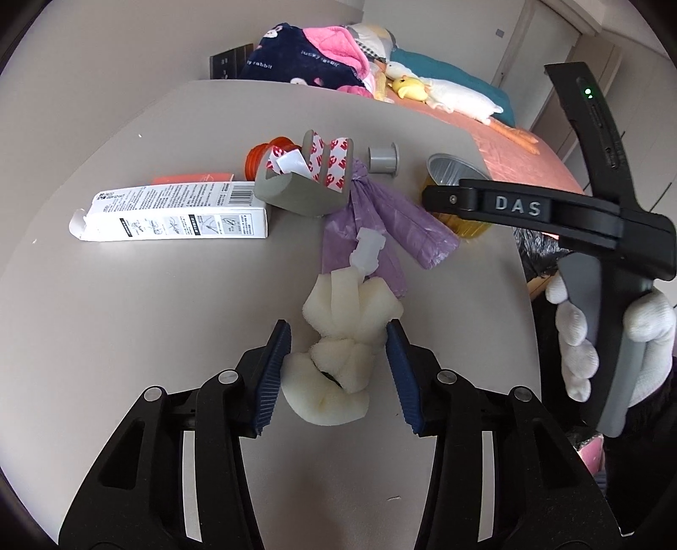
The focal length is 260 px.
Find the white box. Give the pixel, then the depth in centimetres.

(169,212), 13.2 centimetres

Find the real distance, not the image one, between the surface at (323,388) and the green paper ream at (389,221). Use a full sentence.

I can't find the green paper ream in this picture.

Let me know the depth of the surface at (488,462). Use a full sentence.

The surface at (488,462) is at a depth of 10.4 centimetres.

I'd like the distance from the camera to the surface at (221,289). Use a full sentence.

The distance between the camera and the surface at (221,289) comes out to 13.9 centimetres.

